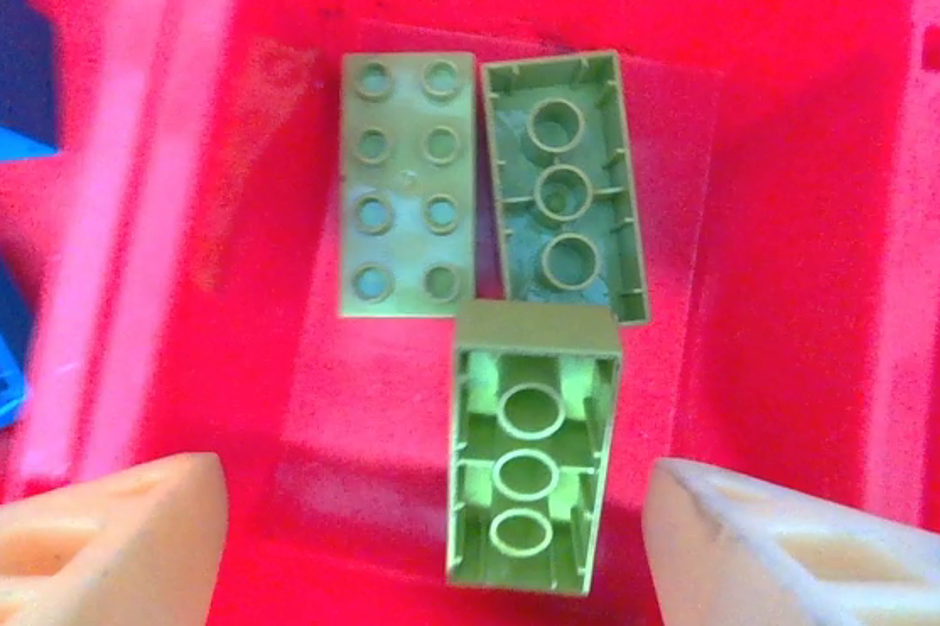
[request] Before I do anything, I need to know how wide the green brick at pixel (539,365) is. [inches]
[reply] approximately 1.2in
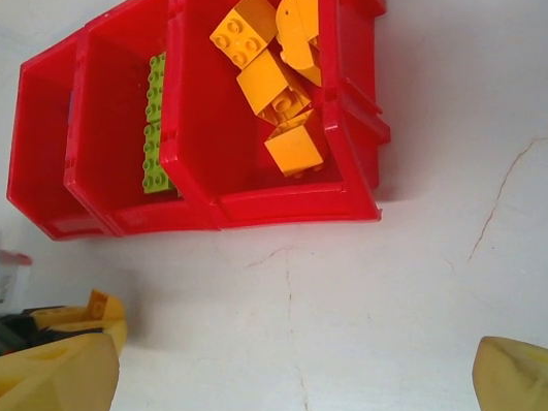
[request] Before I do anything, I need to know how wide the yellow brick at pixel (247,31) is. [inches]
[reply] approximately 1.2in
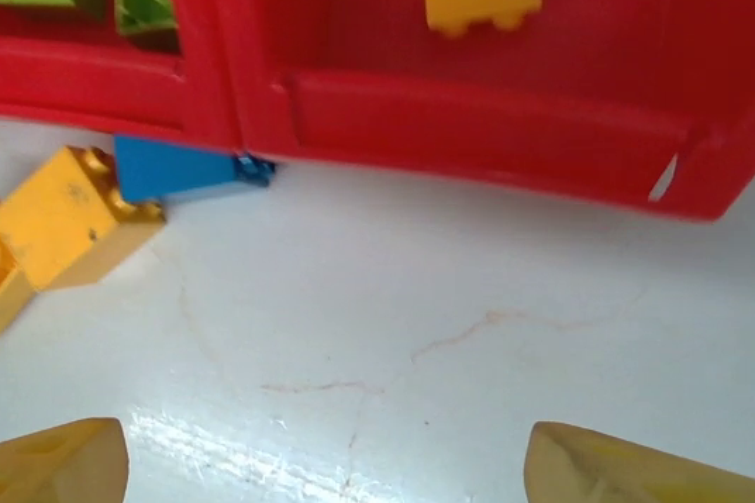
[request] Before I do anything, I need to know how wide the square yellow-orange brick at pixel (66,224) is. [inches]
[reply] approximately 1.6in
